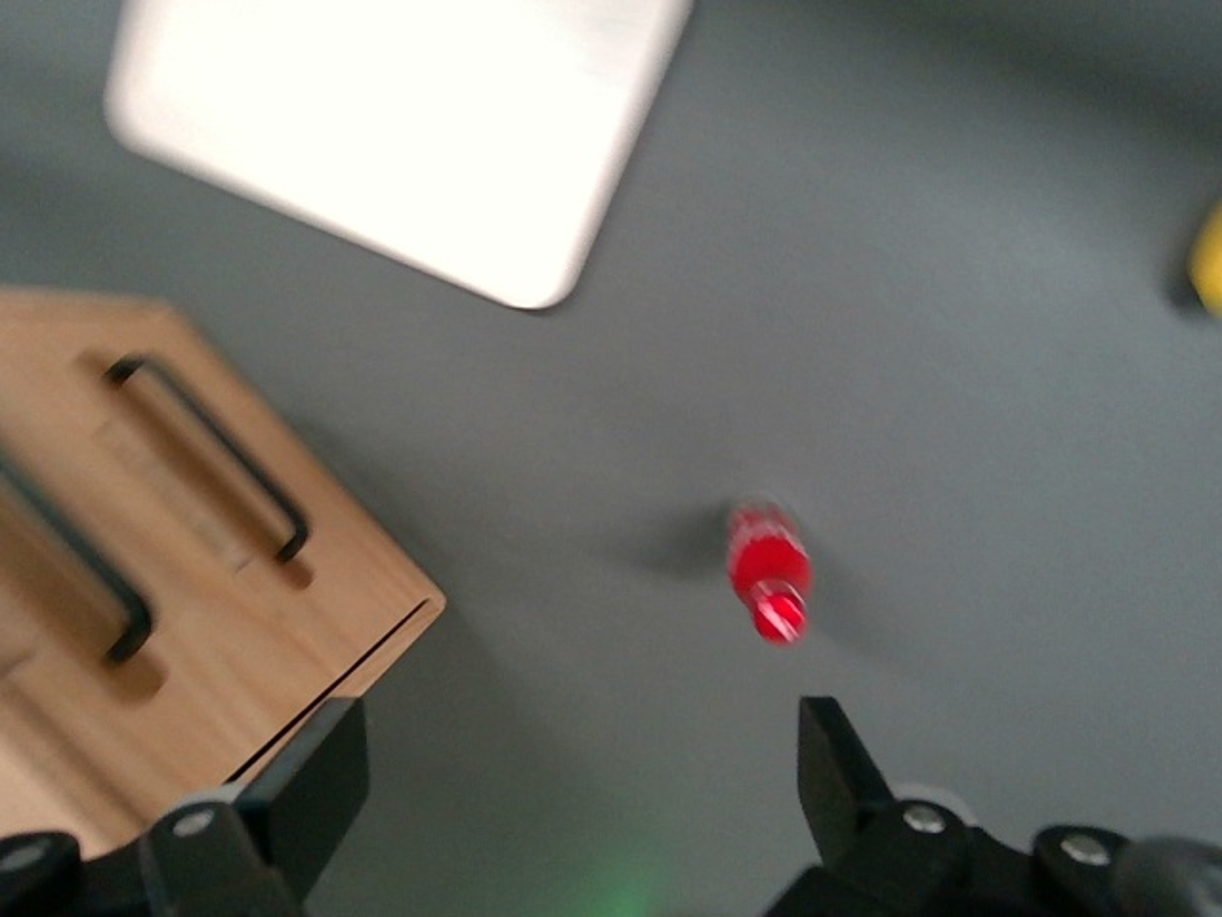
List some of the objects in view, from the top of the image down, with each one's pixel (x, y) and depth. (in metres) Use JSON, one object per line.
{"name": "white tray", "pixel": [482, 146], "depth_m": 0.551}
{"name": "red bottle", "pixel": [770, 568], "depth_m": 0.469}
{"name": "wooden drawer box", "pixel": [268, 591], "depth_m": 0.463}

